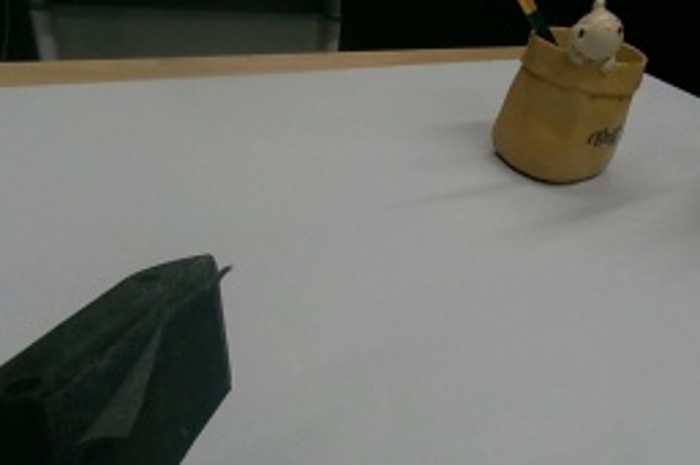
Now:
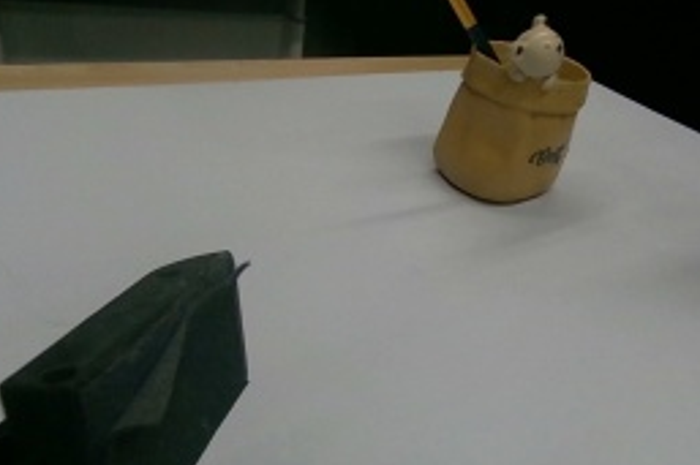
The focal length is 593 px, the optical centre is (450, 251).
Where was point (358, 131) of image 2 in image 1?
[416, 117]
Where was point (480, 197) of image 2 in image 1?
[538, 177]
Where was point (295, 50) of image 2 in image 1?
[331, 47]
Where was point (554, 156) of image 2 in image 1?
[610, 137]
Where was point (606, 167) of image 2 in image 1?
[655, 150]
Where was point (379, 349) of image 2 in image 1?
[458, 312]
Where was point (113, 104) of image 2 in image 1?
[190, 93]
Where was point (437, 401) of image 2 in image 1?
[515, 358]
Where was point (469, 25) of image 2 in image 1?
[529, 12]
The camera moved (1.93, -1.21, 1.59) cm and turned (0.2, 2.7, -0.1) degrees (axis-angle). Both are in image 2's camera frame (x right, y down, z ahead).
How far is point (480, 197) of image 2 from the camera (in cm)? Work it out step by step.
Match in image 1: (538, 177)
Lens distortion: small
With the camera's turn undone = (538, 177) rotated by (-0.2, -2.7, 0.1) degrees = (510, 180)
Parallax in x = 510 - 480 = 30 px
Pixels from centre = 510 - 450 = 60 px
Depth = (focal length * move right - pixels from centre * move ahead) / parallax = (593 * 1.93 - 60 * 1.59) / 30 = (1144.49 - 95.4) / 30 = 1049.09 / 30 = 35.0 cm
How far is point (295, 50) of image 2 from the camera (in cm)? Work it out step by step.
Match in image 1: (331, 47)
Lens distortion: small
With the camera's turn undone = (331, 47) rotated by (-0.2, -2.7, 0.1) degrees = (302, 47)
Parallax in x = 302 - 295 = 7 px, too small to triangulate
Depth ≈ 169.1 cm
